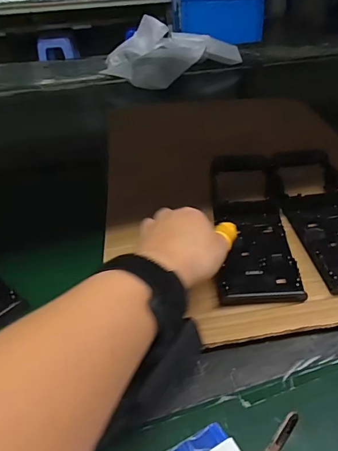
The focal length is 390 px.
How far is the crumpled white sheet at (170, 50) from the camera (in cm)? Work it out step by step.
Opposite edges: (102, 73), (241, 58)
Real size ≈ 36.1 cm
Apparent size = √((241 - 102)² + (73 - 58)²) = 140 px
Depth = focal length × real size / apparent size = 390 × 36.1 / 140 = 100.6 cm
